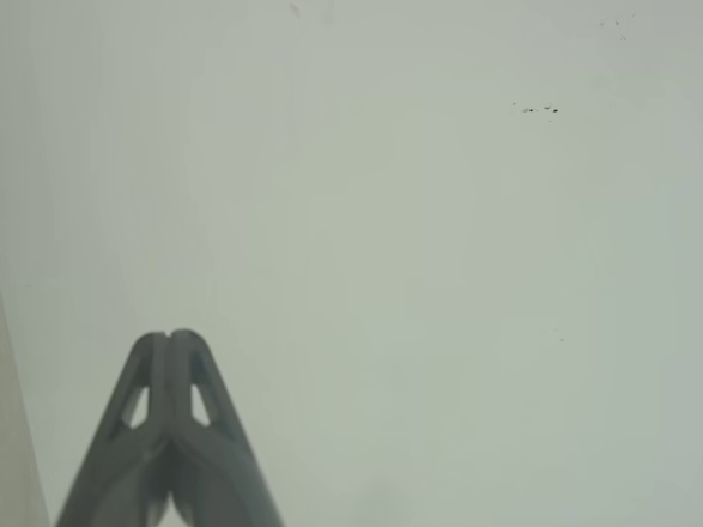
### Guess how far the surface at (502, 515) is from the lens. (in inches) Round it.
The depth is 40 inches.

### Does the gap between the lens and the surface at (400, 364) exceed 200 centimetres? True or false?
False

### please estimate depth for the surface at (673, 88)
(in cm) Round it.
Depth: 68 centimetres.

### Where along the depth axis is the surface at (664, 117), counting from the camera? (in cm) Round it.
About 69 centimetres from the camera.

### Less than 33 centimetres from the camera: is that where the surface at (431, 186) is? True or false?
False

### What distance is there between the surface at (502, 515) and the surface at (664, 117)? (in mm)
Looks like 652 millimetres.

